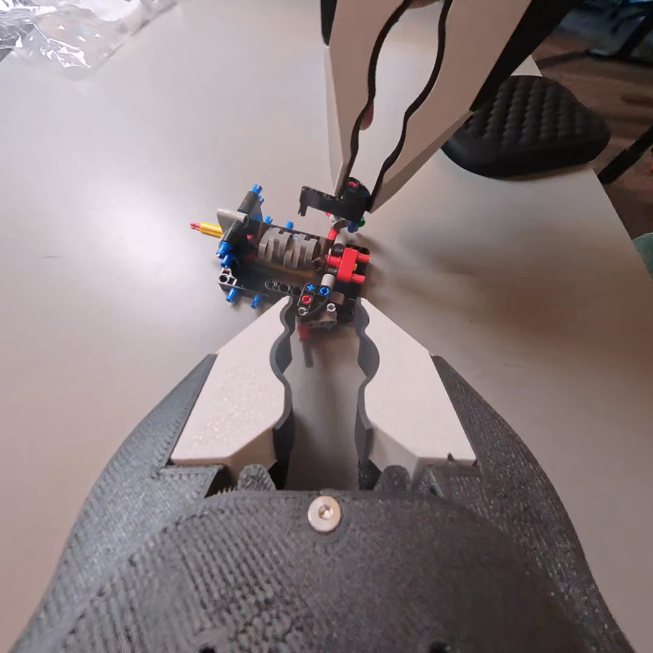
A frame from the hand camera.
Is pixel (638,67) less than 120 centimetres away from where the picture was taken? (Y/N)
N
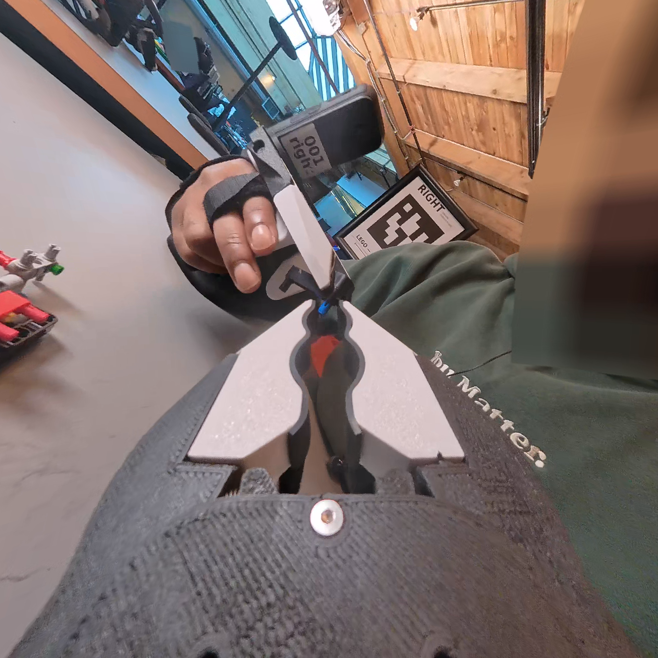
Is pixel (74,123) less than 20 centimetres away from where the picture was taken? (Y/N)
N
